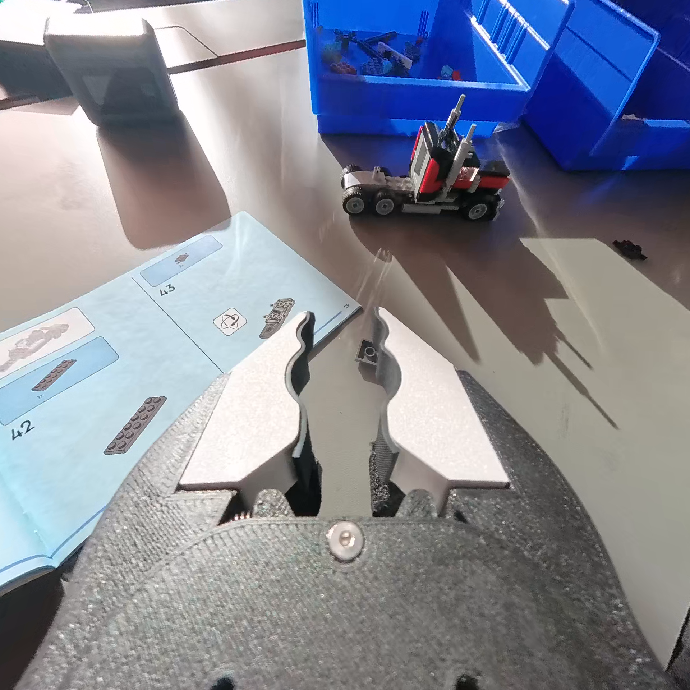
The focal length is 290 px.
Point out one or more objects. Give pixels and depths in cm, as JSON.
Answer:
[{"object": "booklet", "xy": [112, 354], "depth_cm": 16.6}, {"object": "blue bins", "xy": [410, 104], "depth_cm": 26.3}, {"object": "tabletop", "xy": [532, 403], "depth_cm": 18.1}, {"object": "truck", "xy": [429, 179], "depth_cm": 21.3}]

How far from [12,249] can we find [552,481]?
31.2 centimetres

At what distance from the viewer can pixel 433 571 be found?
47 mm

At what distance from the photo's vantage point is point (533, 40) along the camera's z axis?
0.850ft

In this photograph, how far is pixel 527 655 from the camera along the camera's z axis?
0.127 ft

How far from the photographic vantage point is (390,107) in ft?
0.863

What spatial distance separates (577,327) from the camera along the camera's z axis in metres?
0.212

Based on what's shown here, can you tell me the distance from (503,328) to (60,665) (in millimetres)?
231

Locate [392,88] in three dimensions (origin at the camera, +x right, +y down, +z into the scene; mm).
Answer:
(41, -222, 250)

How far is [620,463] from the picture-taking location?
169mm

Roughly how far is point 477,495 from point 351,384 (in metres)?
0.117

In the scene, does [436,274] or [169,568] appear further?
[436,274]

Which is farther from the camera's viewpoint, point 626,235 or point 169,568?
point 626,235

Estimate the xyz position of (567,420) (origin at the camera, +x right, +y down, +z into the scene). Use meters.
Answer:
(0.137, 0.046, 0.178)

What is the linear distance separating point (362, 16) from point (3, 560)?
24.82 inches

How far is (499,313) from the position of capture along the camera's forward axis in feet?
0.692

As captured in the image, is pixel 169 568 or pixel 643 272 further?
pixel 643 272

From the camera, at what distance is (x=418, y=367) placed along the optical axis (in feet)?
0.316
